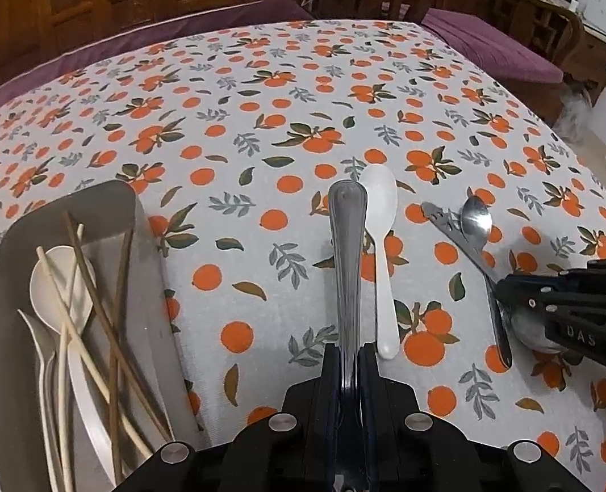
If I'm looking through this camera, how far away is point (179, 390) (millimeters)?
174 mm
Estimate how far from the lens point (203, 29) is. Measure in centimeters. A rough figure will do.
82 cm
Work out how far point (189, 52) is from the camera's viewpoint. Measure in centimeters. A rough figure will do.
47 cm
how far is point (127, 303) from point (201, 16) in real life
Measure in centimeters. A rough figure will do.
103 cm
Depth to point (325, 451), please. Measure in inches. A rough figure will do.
3 in
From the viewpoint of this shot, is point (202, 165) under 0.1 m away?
no
